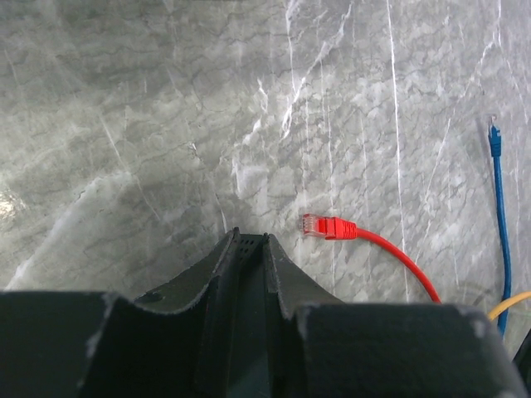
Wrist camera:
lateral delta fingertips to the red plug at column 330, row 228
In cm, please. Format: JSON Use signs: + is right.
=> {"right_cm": 5}
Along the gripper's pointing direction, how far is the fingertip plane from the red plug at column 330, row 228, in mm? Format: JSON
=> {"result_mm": 34}
